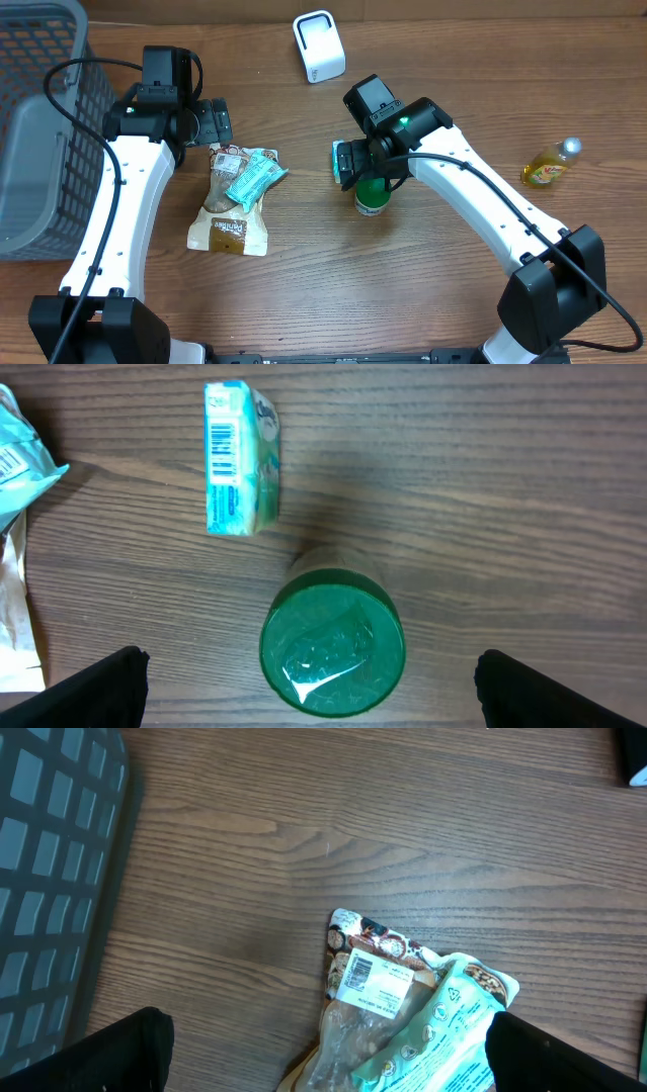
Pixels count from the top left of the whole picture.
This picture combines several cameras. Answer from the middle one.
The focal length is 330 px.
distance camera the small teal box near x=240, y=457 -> The depth is 160 millimetres.
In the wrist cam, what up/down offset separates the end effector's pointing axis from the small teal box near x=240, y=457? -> The small teal box near x=240, y=457 is 43 millimetres up.
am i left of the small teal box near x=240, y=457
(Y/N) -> N
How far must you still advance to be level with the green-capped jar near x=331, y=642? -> It's 40 millimetres.
